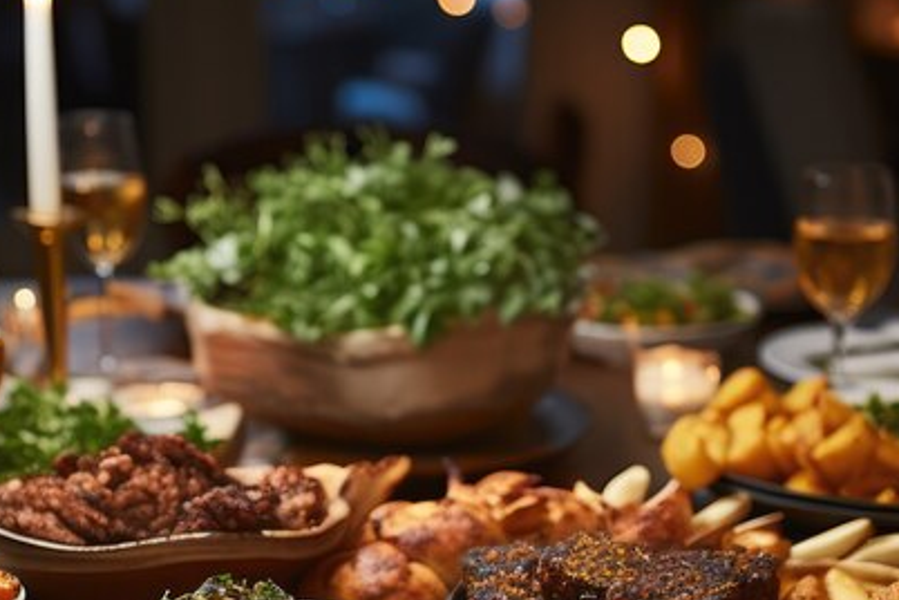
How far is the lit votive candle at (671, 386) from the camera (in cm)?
245.9
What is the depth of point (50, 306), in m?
2.299
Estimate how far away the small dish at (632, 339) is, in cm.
283.4
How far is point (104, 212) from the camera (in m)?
2.598
